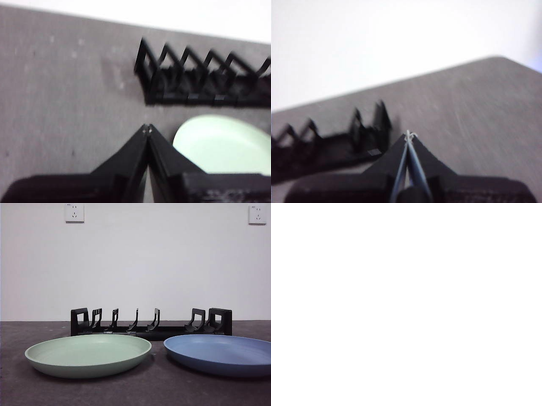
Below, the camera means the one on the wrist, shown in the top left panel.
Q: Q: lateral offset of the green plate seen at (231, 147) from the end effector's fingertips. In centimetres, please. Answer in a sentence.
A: To line the gripper up with the green plate seen at (231, 147), it needs to move 13.4 centimetres right.
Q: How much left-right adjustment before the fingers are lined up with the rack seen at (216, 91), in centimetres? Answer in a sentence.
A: To be in line with the rack seen at (216, 91), the fingertips should slide 13.9 centimetres right.
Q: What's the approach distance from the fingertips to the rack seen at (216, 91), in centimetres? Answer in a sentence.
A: The axial distance from the jaws to the rack seen at (216, 91) is 29.6 centimetres.
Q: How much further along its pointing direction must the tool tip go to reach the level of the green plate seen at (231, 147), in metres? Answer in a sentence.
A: To be level with the green plate seen at (231, 147), the gripper must still advance 0.182 metres.
